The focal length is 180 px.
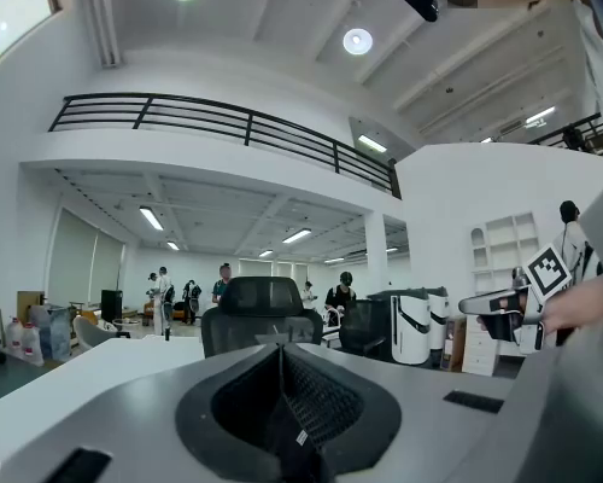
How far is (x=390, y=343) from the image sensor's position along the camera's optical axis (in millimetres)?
1776

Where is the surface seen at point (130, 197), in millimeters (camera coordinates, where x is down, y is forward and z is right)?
(-861, 2397, -2984)

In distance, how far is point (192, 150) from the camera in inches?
66.45

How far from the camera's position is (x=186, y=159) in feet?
5.39

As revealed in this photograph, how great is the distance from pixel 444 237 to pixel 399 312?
179.2 cm

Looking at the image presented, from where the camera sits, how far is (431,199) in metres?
2.99

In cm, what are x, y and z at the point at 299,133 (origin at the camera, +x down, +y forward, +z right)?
(-174.1, 274.6, 0.5)

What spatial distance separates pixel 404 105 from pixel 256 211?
5.04 meters

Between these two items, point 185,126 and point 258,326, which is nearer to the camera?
point 258,326

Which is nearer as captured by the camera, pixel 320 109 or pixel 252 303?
pixel 252 303

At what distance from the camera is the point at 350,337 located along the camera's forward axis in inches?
66.03

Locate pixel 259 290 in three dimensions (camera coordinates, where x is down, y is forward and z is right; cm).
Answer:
(20.6, 73.2, -17.3)

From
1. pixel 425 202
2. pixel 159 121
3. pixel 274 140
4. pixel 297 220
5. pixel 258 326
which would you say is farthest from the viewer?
pixel 297 220

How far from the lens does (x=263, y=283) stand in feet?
2.44

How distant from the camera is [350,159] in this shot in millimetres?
3239

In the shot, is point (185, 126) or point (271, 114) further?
point (271, 114)

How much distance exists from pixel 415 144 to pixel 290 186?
186.21 inches

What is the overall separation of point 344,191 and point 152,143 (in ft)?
8.25

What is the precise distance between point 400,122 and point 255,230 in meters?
4.97

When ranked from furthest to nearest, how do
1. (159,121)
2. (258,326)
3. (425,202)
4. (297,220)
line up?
(297,220), (425,202), (159,121), (258,326)

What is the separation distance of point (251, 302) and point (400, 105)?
617.5 centimetres

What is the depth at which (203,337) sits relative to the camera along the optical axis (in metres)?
0.62

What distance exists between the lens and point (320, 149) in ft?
9.47
